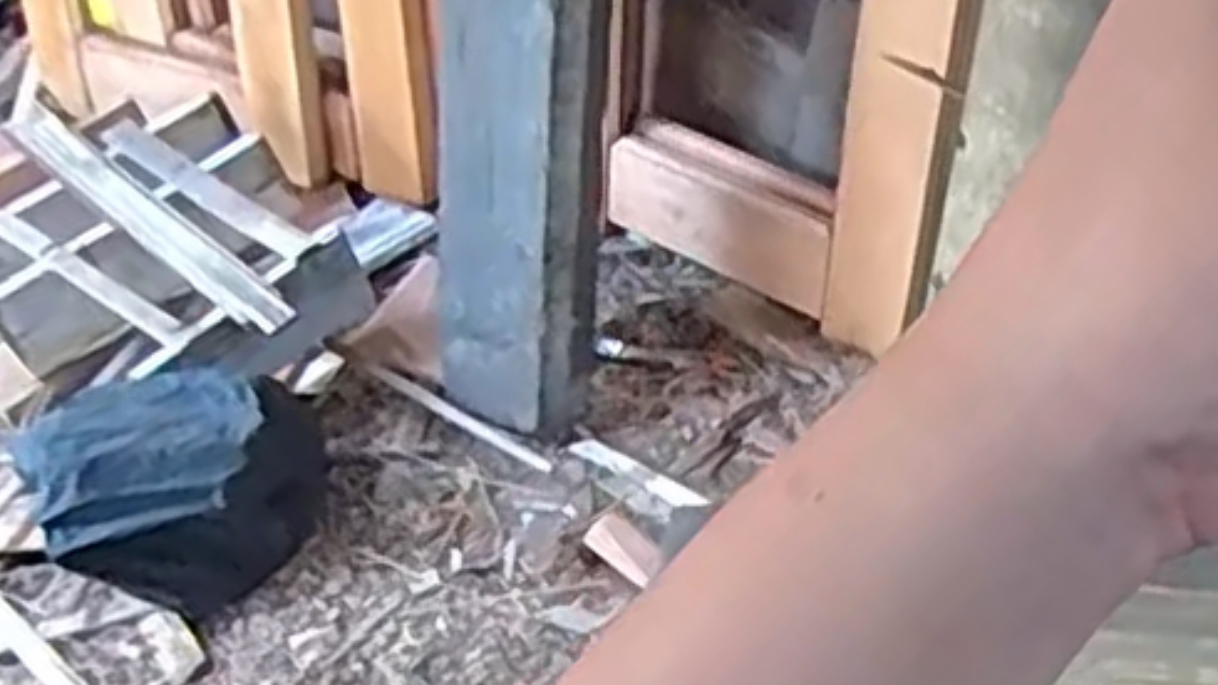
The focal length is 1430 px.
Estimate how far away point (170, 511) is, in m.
0.99
